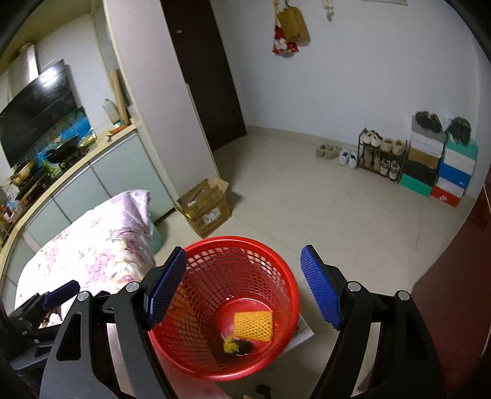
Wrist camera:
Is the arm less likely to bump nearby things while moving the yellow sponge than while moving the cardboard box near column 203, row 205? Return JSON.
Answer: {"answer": "yes"}
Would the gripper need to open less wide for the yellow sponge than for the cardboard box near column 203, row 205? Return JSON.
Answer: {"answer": "yes"}
